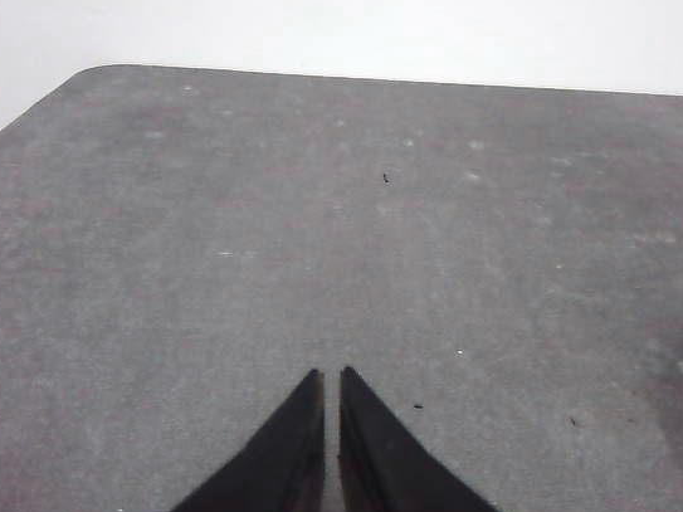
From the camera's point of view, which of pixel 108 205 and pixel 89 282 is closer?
pixel 89 282

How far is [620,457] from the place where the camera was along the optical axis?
0.259m

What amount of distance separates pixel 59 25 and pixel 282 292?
20.91 inches

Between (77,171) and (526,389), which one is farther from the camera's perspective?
(77,171)

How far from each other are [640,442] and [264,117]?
0.449 m

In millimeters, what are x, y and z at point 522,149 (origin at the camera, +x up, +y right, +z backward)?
(103, 175, -554)

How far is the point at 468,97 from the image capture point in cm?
68.1

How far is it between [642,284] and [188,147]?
0.378 m

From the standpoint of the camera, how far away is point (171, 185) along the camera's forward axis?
1.471 feet

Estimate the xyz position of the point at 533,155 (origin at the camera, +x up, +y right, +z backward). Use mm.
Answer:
(95, 182, -543)

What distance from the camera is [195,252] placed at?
37.3cm

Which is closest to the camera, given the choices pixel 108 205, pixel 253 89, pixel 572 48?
pixel 108 205

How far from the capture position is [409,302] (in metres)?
0.342

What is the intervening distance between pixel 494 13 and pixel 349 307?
0.501 meters

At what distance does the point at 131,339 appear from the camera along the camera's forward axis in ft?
0.988

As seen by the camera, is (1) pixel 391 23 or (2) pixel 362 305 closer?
(2) pixel 362 305

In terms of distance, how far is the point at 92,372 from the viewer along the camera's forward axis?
0.280 meters

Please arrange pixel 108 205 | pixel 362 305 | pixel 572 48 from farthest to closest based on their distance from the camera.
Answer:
1. pixel 572 48
2. pixel 108 205
3. pixel 362 305

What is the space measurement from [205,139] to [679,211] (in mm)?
409

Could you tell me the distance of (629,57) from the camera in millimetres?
711

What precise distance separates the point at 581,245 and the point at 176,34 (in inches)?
20.73

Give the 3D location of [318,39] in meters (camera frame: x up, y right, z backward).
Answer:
(0.263, -0.028, -0.691)

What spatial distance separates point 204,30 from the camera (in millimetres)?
681
